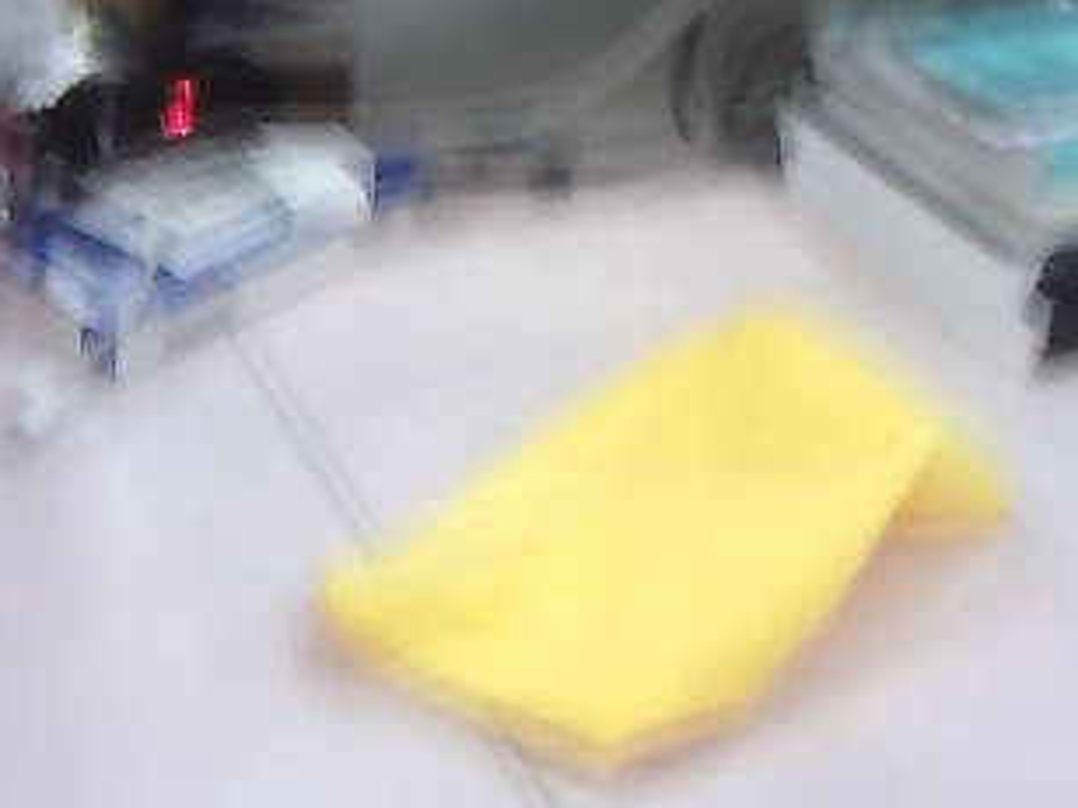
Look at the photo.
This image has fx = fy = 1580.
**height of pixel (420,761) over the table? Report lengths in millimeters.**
0

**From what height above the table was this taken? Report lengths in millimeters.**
371

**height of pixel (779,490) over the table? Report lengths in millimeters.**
50

